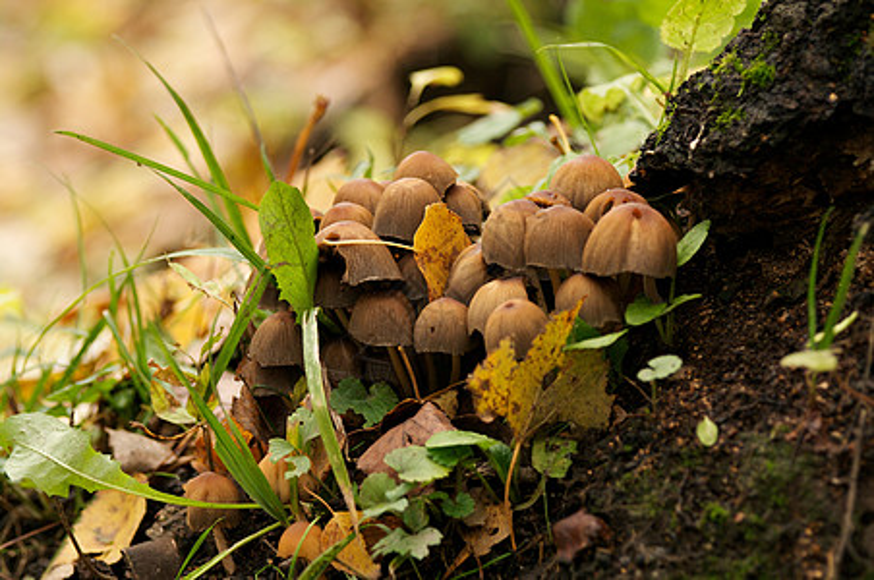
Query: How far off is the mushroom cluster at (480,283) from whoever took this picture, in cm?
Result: 39.0 centimetres.
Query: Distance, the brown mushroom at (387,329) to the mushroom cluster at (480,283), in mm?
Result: About 32 millimetres, straight-line.
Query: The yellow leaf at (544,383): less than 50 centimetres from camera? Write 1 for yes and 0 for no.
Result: 1
